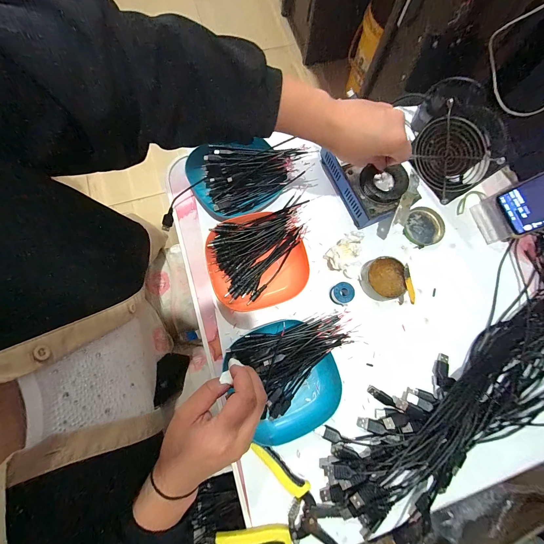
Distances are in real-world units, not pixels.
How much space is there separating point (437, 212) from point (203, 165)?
15.43 inches

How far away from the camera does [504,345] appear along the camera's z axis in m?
0.391

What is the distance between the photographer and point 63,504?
27.8 cm

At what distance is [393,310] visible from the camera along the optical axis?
402 mm

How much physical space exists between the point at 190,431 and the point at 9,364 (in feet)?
0.473

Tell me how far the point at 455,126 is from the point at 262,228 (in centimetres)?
30.9

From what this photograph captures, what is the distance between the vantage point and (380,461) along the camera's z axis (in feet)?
1.069

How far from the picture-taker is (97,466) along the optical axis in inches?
12.18

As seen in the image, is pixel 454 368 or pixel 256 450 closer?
pixel 256 450

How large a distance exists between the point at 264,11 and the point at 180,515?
6.229 ft

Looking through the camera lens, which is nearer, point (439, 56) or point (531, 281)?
point (531, 281)

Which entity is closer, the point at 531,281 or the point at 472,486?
the point at 472,486

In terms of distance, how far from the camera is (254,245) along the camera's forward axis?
15.07 inches

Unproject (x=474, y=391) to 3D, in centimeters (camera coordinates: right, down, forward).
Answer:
(27.9, 16.5, 36.4)

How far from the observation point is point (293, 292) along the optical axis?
37.5 cm

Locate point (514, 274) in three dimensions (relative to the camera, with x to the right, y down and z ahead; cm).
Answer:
(39.3, 0.3, 42.7)

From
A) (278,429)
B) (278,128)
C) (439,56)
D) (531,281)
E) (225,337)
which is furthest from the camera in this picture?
(439,56)

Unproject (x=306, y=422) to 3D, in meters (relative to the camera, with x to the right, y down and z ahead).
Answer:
(0.044, 0.190, 0.333)

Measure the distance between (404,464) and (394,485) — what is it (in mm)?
27

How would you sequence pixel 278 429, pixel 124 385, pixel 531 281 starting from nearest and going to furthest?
pixel 124 385, pixel 278 429, pixel 531 281

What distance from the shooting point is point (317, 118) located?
0.934ft

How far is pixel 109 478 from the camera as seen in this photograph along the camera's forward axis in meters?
0.304

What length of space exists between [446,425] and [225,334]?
1.019ft
